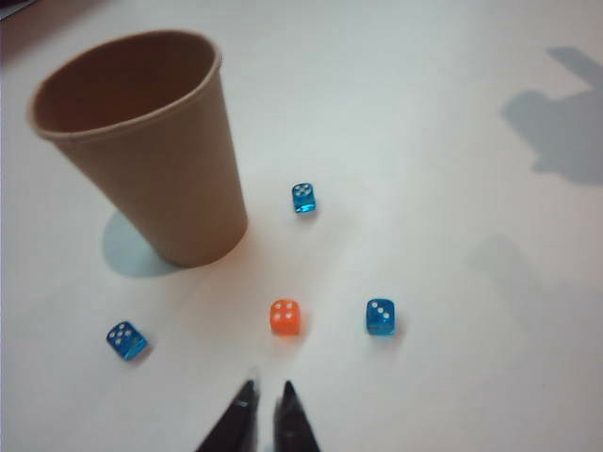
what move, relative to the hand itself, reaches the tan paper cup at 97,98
left 9.0 cm, then up 3.5 cm, then forward 13.7 cm

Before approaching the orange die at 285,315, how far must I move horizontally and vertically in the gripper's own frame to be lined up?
left 0.2 cm, then down 4.2 cm

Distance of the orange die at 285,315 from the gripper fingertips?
around 8.7 cm

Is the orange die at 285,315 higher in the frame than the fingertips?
yes

